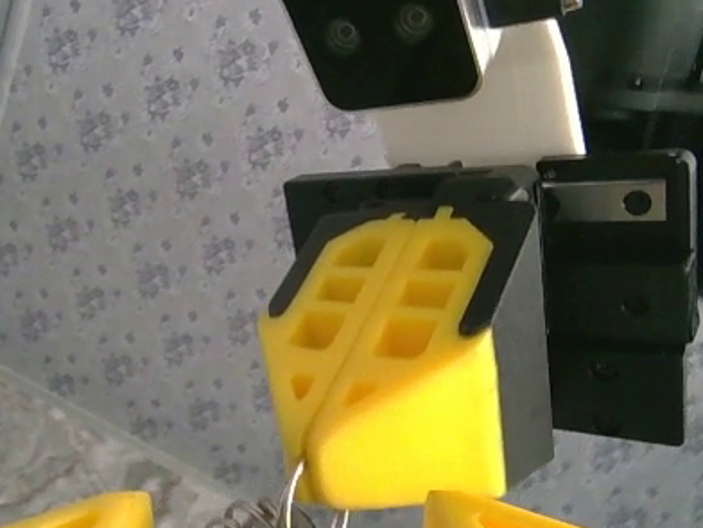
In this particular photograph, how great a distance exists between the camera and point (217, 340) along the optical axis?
790 millimetres

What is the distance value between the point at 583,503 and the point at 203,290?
0.477m

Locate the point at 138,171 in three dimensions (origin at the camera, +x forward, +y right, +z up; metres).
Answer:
(0.732, -0.227, 0.099)

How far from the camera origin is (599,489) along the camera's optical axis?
78.4 centimetres

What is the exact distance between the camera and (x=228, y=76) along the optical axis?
0.686 metres

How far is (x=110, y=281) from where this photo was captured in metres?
0.783

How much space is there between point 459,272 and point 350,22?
0.212 feet

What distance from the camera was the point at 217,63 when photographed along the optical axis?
0.683 m

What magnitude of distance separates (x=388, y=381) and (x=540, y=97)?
0.091 meters

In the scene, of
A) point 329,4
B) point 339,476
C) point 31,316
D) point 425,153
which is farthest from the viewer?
point 31,316

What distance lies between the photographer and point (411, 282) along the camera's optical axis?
14.6cm

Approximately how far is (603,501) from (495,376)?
2.428 ft

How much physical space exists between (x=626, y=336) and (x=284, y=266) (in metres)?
0.589

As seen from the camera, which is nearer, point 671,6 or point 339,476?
point 339,476

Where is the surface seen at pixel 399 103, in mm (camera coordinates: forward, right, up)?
(176, 11, 40)

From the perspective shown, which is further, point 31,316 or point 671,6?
point 31,316

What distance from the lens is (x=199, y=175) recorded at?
72.5 centimetres

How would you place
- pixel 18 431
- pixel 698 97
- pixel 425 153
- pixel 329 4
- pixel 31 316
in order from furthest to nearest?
1. pixel 31 316
2. pixel 18 431
3. pixel 698 97
4. pixel 425 153
5. pixel 329 4

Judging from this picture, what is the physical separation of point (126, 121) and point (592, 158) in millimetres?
626

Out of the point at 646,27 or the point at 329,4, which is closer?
the point at 329,4

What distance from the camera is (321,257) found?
0.533 ft

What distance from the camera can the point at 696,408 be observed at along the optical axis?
0.741 m

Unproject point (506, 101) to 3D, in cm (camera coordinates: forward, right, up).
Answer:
(18.3, 3.9, 4.1)
